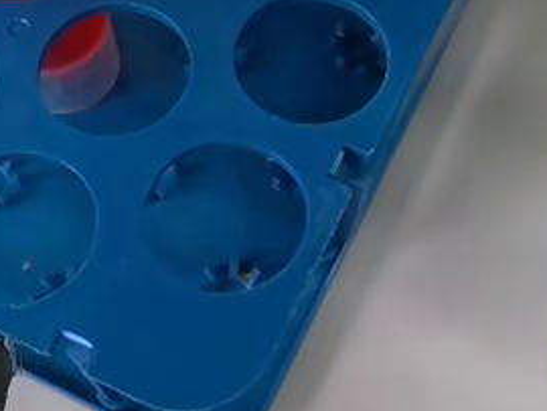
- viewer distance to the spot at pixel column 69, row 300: 0.125 metres.
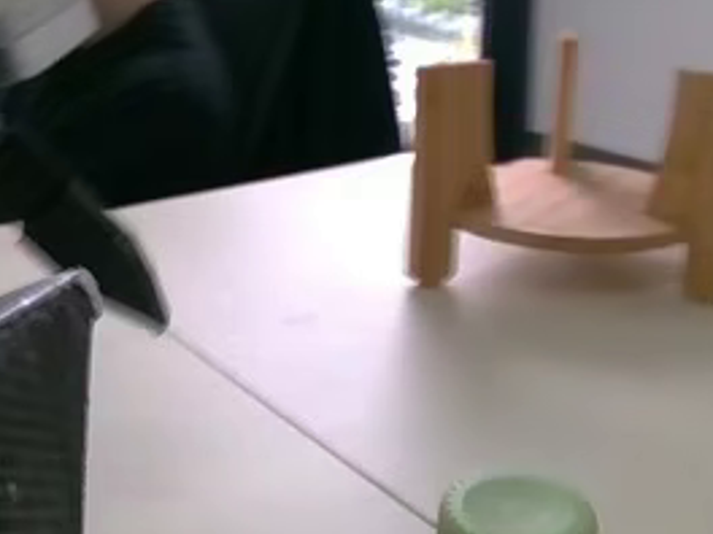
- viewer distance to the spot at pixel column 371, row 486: 0.427 metres.
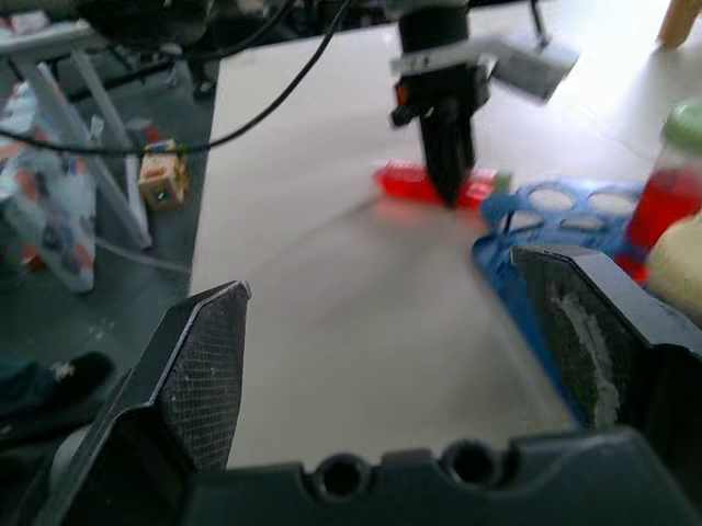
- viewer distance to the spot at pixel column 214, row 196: 0.387 metres.
